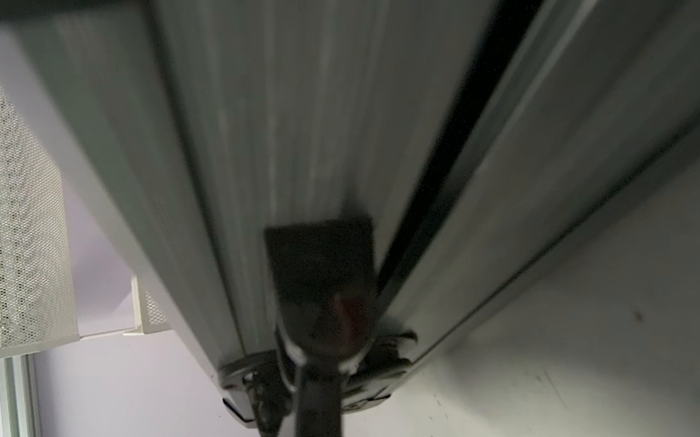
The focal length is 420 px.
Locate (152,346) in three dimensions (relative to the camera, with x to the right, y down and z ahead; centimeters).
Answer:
(-27.1, 16.3, 53.6)

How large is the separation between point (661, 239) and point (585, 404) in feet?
0.16

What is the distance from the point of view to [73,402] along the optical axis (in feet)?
1.65

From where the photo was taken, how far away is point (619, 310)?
0.341 ft

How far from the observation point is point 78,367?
20.06 inches

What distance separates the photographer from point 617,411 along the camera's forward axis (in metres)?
0.11

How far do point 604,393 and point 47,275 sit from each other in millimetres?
570

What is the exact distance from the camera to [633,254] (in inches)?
3.91

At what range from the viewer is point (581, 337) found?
0.12 metres

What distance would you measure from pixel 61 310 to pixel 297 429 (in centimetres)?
54.2

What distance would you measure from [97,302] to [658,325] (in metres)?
0.59

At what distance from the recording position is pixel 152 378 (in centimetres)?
53.0

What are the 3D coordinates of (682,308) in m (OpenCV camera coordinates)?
(0.064, 0.017, 0.089)

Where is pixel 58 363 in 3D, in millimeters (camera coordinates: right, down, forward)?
(-388, 178, 505)

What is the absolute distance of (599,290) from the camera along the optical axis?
0.357 feet

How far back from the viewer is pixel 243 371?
0.13 meters

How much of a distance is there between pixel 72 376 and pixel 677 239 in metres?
0.63
